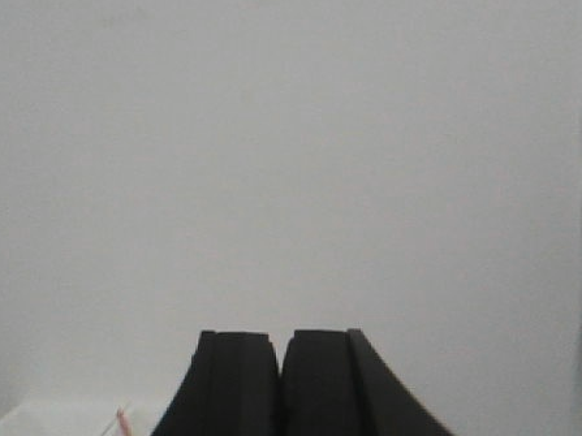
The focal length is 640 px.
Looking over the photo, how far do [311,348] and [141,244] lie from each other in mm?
750

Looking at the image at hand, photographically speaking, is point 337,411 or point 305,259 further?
point 305,259

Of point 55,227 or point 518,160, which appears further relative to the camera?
point 55,227

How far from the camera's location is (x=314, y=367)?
102 millimetres

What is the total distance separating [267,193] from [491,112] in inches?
11.04

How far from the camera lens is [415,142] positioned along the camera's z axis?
0.768 metres

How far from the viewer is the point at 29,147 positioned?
0.837m

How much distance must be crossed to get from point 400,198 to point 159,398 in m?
0.412

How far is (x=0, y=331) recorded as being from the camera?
878 millimetres

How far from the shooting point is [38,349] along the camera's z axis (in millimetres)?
874

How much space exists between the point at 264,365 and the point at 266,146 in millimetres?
703

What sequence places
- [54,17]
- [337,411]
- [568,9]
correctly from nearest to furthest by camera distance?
[337,411]
[568,9]
[54,17]

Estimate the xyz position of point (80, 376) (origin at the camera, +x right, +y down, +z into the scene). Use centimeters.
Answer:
(-28.3, 21.4, 87.2)

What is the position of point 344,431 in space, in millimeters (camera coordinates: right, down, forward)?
(7, 29, 89)

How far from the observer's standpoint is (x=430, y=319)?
79.0 cm

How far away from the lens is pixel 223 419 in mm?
87

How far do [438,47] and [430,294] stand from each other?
29.4 cm

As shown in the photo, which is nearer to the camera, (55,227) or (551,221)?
(551,221)

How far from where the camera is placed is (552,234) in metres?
0.757

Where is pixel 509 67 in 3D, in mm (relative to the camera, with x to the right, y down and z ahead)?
(250, -173, 745)

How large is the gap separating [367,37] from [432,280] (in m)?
0.301

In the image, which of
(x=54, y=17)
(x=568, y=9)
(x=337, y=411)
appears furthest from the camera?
(x=54, y=17)

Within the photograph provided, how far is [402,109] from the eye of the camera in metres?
0.766
